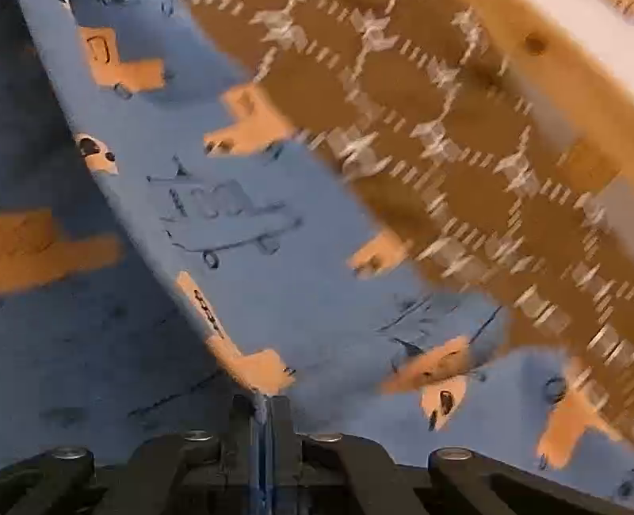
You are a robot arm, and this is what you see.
* **sensor-to-spot at 595,169 distance:** 48.3 cm
* **more remote of the spot at 162,310 and the spot at 449,215:** The spot at 449,215
* **the spot at 414,222 depth from viewpoint:** 35.1 cm
* **Euclidean distance the spot at 586,341 to the spot at 414,222:** 14.6 cm
* **the spot at 143,318 depth:** 23.0 cm
* **the spot at 357,493 observed depth:** 7.8 cm
* **estimated depth of the spot at 586,341:** 36.6 cm
